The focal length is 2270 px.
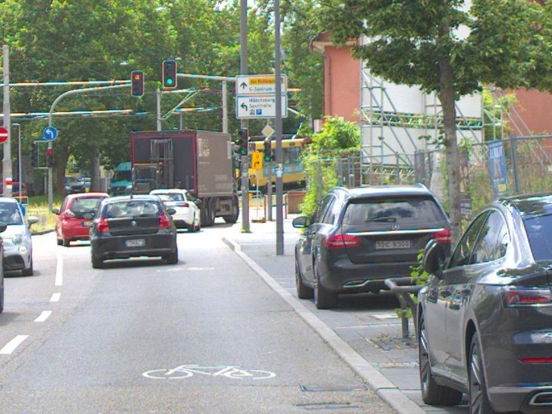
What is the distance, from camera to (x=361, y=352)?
20477mm

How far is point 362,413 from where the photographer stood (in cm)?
1554

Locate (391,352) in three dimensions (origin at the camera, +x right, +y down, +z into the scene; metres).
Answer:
(1.03, 1.29, 20.37)

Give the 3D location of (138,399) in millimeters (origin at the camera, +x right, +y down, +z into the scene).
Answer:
(-992, 1379, 16367)

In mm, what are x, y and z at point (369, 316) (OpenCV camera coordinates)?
(1046, 1222, 25609)

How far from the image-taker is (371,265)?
26549mm

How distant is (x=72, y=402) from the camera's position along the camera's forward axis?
53.3 feet

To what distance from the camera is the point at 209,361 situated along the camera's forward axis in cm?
1975

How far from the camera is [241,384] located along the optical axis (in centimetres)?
1764

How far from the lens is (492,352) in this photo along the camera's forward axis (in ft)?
41.9

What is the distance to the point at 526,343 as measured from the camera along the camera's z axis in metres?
11.9

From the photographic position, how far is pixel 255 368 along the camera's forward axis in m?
19.0
